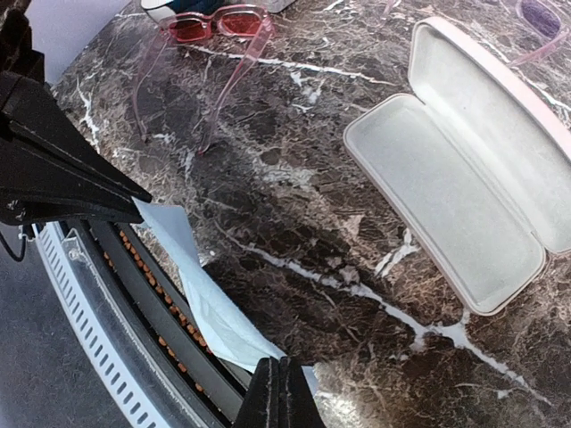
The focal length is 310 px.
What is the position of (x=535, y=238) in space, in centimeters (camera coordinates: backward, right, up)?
(-15.1, 16.9, -1.6)

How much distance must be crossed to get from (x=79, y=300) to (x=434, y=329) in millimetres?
314

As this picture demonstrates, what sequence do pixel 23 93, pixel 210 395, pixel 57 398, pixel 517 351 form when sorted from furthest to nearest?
pixel 57 398 > pixel 210 395 > pixel 517 351 > pixel 23 93

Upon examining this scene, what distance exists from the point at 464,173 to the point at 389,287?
9.7cm

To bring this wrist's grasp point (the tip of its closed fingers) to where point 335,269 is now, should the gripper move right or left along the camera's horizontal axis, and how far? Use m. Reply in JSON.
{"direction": "right", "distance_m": 0.038}

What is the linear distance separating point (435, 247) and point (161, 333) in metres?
0.215

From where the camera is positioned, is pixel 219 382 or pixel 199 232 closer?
pixel 219 382

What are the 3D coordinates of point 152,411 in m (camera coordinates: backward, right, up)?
(-0.203, -0.104, -0.163)

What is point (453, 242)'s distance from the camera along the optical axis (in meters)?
0.179

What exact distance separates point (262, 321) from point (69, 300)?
21.8 cm

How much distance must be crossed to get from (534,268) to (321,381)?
0.160 meters

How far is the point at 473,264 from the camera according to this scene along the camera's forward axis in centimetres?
17.0

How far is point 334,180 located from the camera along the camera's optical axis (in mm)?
219

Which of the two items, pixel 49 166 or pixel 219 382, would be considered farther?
pixel 219 382

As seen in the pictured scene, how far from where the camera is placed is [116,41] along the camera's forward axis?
0.399 m

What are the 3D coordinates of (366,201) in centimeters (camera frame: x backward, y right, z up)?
(-20.7, 6.2, 0.9)

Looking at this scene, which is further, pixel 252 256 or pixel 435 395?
pixel 252 256

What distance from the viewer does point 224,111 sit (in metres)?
0.270

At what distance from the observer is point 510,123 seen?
5.49 inches

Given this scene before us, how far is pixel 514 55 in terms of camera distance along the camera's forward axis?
20.0cm

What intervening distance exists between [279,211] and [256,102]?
0.354ft

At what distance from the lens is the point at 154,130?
0.963ft

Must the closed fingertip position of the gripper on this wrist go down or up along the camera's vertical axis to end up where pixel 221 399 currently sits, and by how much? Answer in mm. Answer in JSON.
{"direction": "down", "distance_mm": 85}

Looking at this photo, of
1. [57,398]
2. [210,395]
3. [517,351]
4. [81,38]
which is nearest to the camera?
[517,351]

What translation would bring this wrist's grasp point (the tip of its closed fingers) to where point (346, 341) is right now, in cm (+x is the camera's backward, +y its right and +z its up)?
(-9.0, 4.5, -3.0)

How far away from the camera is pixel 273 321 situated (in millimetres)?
202

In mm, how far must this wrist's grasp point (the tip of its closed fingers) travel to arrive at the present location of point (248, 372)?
120
